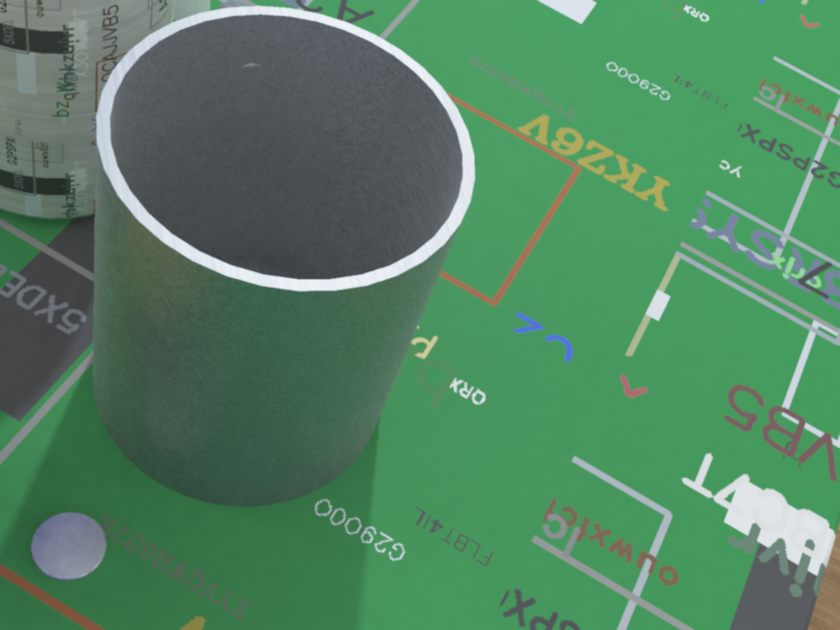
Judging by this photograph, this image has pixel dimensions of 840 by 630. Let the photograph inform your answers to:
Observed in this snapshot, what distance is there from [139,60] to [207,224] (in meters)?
0.09

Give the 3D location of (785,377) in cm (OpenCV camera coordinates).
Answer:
(13.4, 2.3, 42.0)

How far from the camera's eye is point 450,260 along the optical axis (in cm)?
41.3

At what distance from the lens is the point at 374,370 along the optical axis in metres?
0.30

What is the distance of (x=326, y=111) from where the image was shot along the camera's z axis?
32.8 centimetres

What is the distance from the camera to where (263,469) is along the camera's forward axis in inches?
12.69

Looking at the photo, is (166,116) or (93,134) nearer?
(166,116)

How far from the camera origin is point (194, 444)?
0.31 meters

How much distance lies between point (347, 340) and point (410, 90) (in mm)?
74

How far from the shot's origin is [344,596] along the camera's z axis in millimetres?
332

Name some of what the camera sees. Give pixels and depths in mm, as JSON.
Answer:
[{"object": "mug", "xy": [273, 194], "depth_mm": 359}]

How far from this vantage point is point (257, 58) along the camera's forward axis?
1.023ft

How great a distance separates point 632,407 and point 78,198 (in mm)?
199

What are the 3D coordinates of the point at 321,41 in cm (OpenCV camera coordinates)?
(-2.6, -7.3, 30.8)

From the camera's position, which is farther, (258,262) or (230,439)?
(258,262)

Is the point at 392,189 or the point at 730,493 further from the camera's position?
the point at 730,493

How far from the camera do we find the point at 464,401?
0.38 m

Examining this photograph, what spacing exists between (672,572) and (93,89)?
0.758 feet
